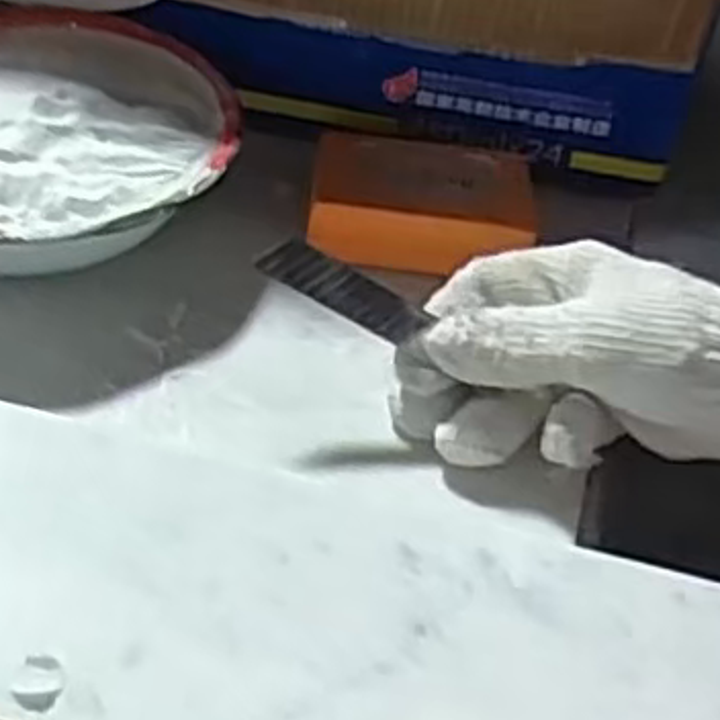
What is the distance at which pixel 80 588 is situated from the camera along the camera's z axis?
350 millimetres

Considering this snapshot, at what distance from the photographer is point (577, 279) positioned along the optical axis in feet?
1.40

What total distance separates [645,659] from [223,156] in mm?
234

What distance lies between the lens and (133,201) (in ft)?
1.47

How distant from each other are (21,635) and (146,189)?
7.07 inches

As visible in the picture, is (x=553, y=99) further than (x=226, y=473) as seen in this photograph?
Yes

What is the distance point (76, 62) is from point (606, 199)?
0.808ft

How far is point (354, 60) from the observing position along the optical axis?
0.53 metres

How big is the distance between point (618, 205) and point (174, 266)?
0.21 m

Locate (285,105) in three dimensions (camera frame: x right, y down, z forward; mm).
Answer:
(-34, -118, 557)

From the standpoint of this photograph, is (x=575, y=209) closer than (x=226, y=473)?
No

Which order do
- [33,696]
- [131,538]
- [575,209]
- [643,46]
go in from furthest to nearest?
[575,209]
[643,46]
[131,538]
[33,696]

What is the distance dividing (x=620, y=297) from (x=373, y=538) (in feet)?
0.38

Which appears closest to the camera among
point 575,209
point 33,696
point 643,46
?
point 33,696

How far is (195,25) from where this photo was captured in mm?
533

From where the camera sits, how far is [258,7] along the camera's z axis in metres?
0.52

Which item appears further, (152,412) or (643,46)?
(643,46)

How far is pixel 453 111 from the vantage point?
54.8cm

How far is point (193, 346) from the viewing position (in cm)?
45.9

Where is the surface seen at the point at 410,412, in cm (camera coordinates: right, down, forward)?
(1.8, 1.8, 43.7)

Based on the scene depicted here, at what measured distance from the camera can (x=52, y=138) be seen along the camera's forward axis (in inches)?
18.13

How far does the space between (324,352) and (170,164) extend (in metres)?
0.09

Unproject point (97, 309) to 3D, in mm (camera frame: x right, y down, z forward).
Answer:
(-100, -20, 466)
